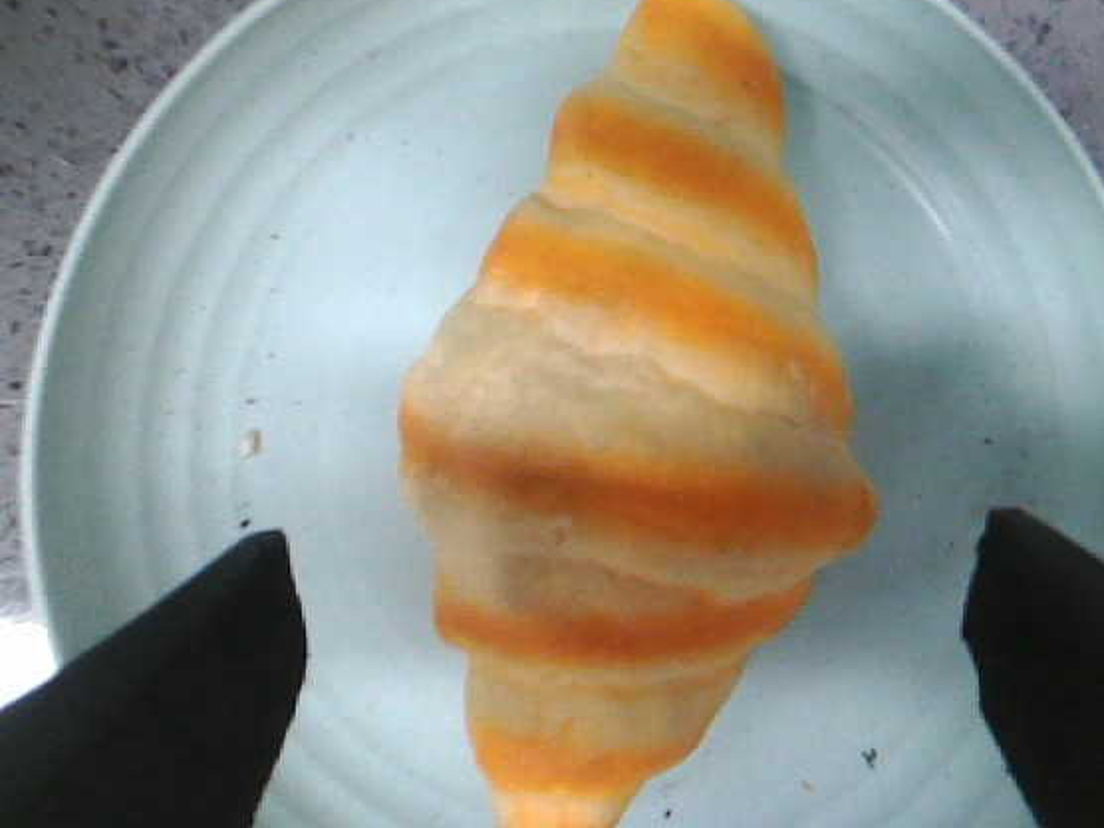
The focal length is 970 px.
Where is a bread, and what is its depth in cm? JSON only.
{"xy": [632, 479], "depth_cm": 14.8}
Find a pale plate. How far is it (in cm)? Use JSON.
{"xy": [302, 203], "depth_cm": 18.7}
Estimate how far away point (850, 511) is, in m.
0.164
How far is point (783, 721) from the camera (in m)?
0.198
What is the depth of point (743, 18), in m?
0.190
